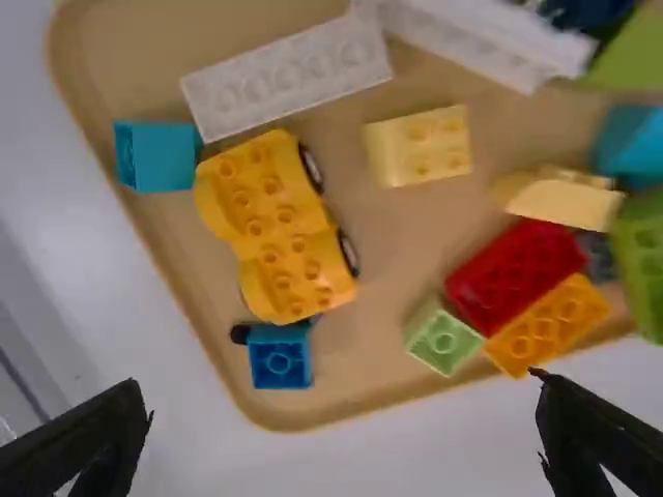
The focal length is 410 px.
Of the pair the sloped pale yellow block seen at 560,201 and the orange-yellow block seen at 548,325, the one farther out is the orange-yellow block.
